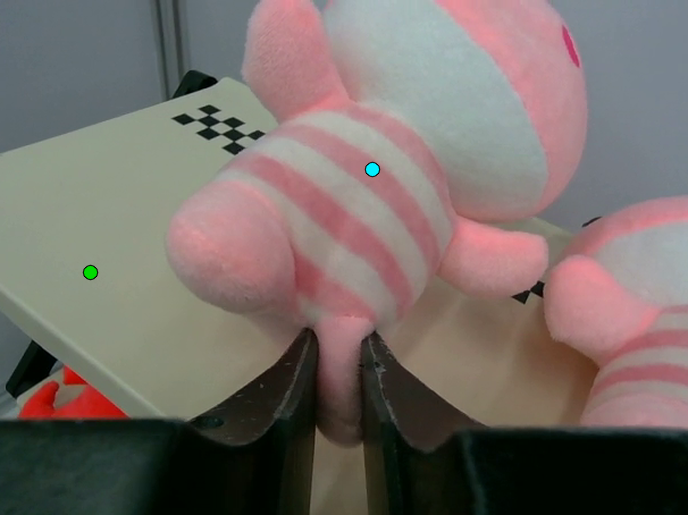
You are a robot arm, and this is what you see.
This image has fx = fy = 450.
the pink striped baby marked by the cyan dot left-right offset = 1 centimetre to the right.
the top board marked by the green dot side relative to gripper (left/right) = Left.
